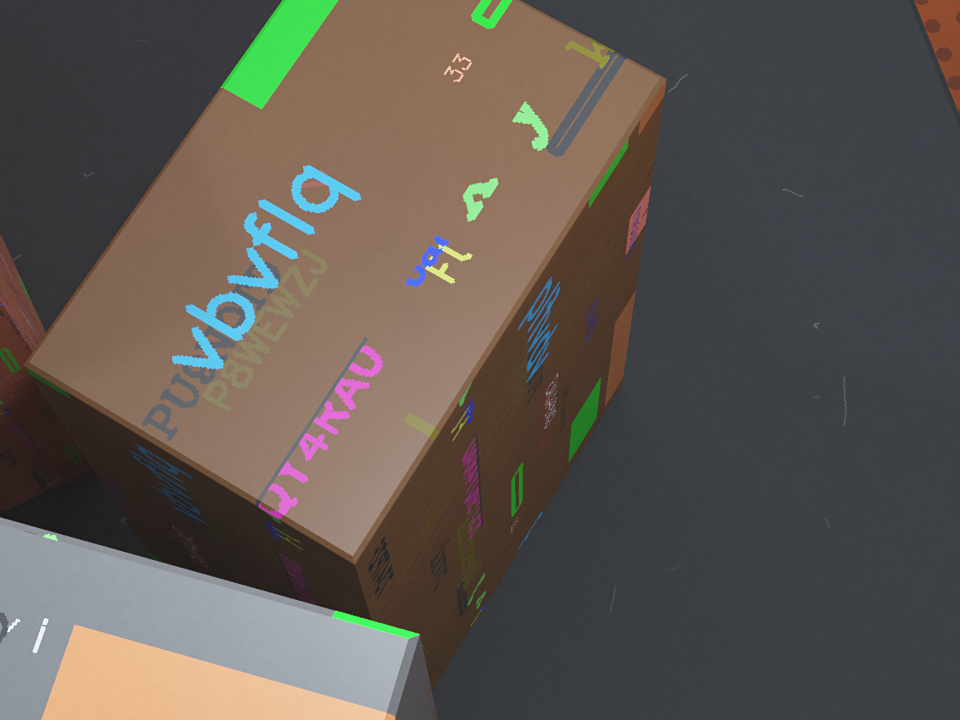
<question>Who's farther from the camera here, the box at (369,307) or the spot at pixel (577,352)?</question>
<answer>Looks like the spot at pixel (577,352).</answer>
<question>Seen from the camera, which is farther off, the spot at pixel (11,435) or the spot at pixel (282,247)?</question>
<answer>The spot at pixel (11,435) is farther.</answer>
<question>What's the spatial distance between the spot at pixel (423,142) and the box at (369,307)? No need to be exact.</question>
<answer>The distance is about 3 centimeters.</answer>
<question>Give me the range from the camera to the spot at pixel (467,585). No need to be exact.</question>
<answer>Estimated at 45 centimeters.</answer>
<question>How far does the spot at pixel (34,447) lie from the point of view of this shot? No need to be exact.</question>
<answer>Roughly 47 centimeters from the viewpoint.</answer>
